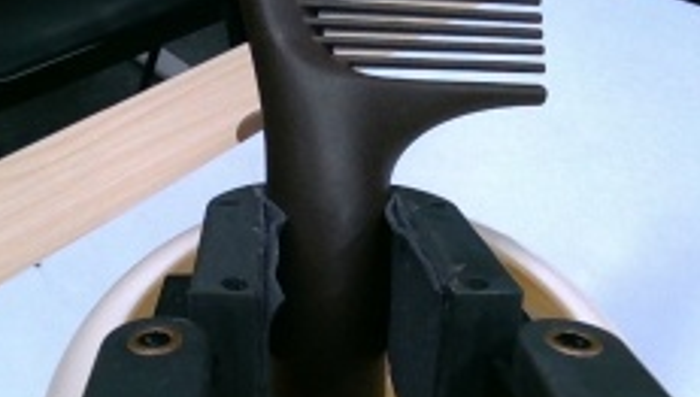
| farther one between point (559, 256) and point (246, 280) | Point (559, 256). |
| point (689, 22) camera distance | 42.0 cm. |
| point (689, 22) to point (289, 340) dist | 40.3 cm. |
